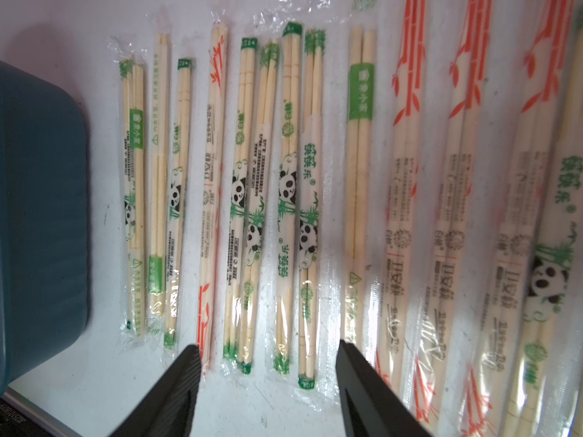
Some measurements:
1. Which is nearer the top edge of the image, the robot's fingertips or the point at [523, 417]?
the robot's fingertips
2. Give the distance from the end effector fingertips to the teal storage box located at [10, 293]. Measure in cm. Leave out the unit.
18.9
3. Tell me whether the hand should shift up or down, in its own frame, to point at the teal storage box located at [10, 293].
down
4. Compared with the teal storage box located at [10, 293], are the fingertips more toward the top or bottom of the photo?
bottom
